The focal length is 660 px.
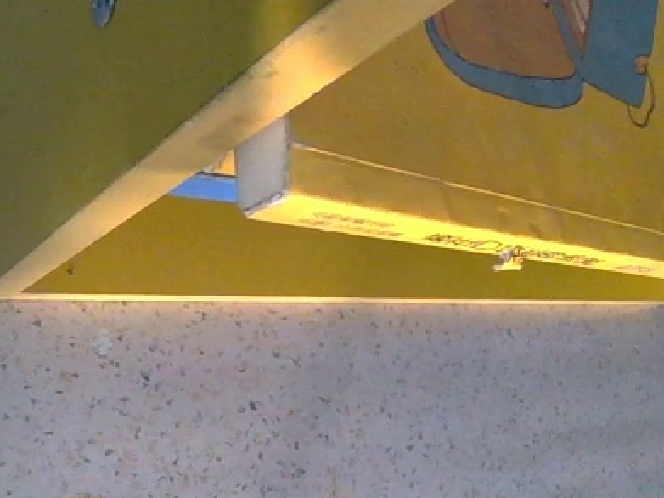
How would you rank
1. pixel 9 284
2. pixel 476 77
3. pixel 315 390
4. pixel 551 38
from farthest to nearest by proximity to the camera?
1. pixel 315 390
2. pixel 9 284
3. pixel 551 38
4. pixel 476 77

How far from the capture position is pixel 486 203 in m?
0.131

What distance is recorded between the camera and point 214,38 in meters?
0.092

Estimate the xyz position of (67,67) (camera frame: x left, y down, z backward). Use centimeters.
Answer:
(5.9, -4.1, -14.6)

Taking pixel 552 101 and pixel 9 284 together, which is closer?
pixel 552 101

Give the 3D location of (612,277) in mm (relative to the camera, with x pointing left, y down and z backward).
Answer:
(-193, 21, -475)

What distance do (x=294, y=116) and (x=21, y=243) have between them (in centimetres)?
11.0

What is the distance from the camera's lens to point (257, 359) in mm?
291

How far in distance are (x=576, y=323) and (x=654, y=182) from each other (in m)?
0.299

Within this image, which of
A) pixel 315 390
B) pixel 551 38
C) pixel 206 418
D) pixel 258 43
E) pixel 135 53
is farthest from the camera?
pixel 315 390

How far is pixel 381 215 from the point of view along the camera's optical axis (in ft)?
0.374

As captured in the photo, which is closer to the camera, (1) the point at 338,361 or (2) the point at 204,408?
(2) the point at 204,408

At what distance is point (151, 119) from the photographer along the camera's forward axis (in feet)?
0.355

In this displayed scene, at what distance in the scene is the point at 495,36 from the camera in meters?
0.141

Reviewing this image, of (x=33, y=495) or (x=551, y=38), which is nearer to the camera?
(x=551, y=38)

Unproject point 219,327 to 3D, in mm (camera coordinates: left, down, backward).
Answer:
(49, 34, -283)

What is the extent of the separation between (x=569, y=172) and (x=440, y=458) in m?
0.235

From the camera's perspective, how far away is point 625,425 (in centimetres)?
47.0

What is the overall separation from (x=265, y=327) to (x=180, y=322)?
0.043 meters

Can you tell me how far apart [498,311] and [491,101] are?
28.5cm

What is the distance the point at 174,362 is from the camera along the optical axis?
26.5 centimetres

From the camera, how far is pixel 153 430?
25.3 cm

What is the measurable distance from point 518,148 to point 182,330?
17.3cm
